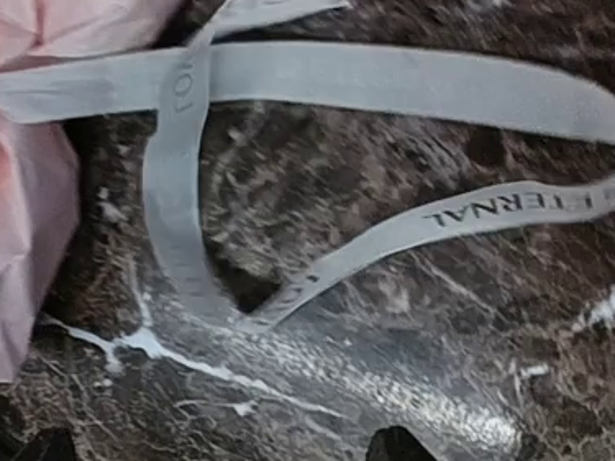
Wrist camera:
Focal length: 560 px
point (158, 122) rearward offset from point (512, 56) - 5 centimetres.
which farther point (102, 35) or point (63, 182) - Point (63, 182).
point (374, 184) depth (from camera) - 22 centimetres.
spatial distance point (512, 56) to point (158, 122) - 15 centimetres.
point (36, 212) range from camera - 23 centimetres.
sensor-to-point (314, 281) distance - 23 centimetres.
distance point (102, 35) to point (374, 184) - 12 centimetres.
